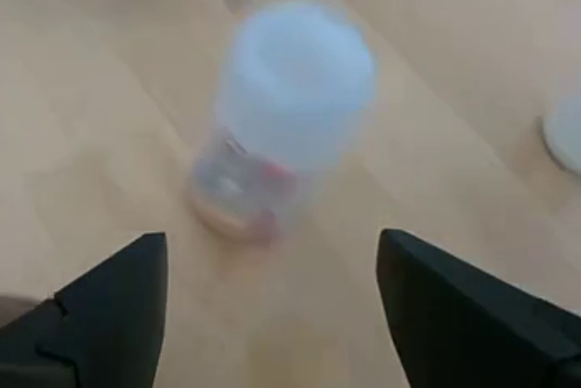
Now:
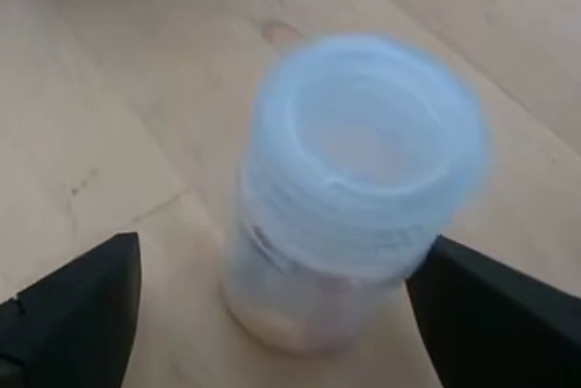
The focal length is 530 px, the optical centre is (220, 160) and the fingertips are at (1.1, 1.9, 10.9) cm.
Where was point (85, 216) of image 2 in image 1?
[83, 135]
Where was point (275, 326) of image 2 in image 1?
[230, 218]
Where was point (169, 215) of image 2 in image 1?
[151, 139]
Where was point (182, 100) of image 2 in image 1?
[161, 51]
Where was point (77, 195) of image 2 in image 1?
[76, 117]
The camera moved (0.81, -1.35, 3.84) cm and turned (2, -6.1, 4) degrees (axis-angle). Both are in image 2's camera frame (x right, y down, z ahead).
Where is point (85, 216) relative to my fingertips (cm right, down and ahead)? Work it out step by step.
Same point in image 1: (83, 135)
Lens distortion: small
Corrected for the turn = (83, 135) rotated by (-2, 6.1, -4) degrees = (141, 161)
Parallax in x = 141 - 85 = 56 px
Pixels from centre = 141 - 220 = -79 px
Depth = (focal length * move right - pixels from centre * move ahead) / parallax = (530 * 0.81 - (-79) * 3.84) / 56 = (429.3 - (-303.36)) / 56 = 732.66 / 56 = 13.1 cm
Right of the camera = (x - centre x) * depth / focal length = (85 - 220) * 13.1 / 530 = -3.3 cm
Down from the camera = (y - centre y) * depth / focal length = (216 - 160) * 13.1 / 530 = 1.4 cm
From the fingertips = (right, down, depth) - fingertips = (-3.3, 1.4, 13.1) - (1.1, 1.9, 10.9) = (-4.4, -0.5, 2.2) cm
Between the fingers? no
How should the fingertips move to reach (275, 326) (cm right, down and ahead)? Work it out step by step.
Same point in image 1: (230, 218)
Lens distortion: small
Corrected for the turn = (230, 218) rotated by (-2, 6.1, -4) degrees = (292, 235)
Parallax in y = 235 - 326 = -91 px
Pixels from centre = 235 - 160 = 75 px
Depth = (focal length * move down - pixels from centre * move ahead) / parallax = (530 * (-1.35) - 75 * 3.84) / (-91) = (-715.5 - 288) / (-91) = -1003.5 / (-91) = 11.0 cm
Right of the camera = (x - centre x) * depth / focal length = (275 - 220) * 11.0 / 530 = 1.1 cm
Down from the camera = (y - centre y) * depth / focal length = (326 - 160) * 11.0 / 530 = 3.4 cm
From the fingertips = (right, down, depth) - fingertips = (1.1, 3.4, 11.0) - (1.1, 1.9, 10.9) = (0.0, 1.5, 0.1) cm
Between the fingers? maybe
